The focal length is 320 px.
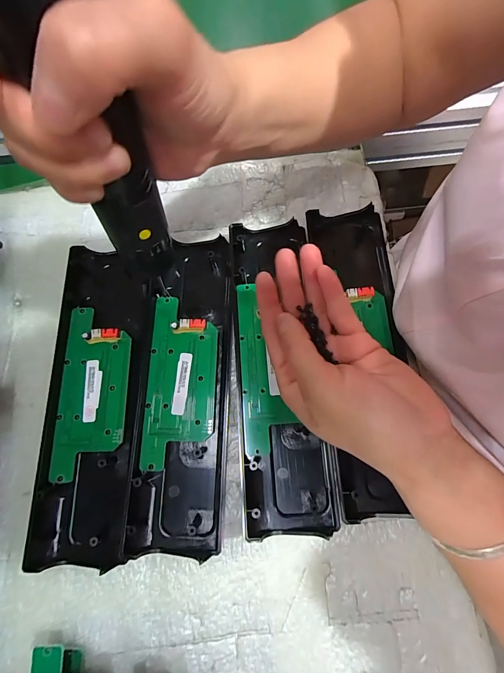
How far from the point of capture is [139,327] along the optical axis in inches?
10.79

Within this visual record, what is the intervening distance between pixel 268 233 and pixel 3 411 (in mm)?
273

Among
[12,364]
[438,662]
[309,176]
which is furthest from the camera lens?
[309,176]

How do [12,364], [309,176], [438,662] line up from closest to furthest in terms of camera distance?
1. [438,662]
2. [12,364]
3. [309,176]

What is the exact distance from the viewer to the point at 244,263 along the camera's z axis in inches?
11.54

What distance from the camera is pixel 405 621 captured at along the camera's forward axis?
8.56 inches

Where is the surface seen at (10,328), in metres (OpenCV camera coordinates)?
(-0.216, -0.008, 0.286)

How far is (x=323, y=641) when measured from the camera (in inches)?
8.61

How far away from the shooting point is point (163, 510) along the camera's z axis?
0.241m

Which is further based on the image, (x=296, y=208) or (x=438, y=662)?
(x=296, y=208)

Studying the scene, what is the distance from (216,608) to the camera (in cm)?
22.6

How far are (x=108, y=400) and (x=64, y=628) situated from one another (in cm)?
15.8

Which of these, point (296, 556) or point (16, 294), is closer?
point (296, 556)

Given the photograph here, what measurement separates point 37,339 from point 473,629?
39.8 cm

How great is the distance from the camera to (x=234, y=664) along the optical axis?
21.7 centimetres

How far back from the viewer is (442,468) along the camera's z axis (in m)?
0.162

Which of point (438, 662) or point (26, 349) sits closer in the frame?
point (438, 662)

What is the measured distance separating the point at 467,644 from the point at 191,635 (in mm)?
187

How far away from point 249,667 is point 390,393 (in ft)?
0.696

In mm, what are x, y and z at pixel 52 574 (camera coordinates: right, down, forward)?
(-147, 174, 235)

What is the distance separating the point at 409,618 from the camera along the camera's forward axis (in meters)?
0.218

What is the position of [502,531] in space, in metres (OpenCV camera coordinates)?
(0.125, 0.097, 0.159)

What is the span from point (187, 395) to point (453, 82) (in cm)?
30.1
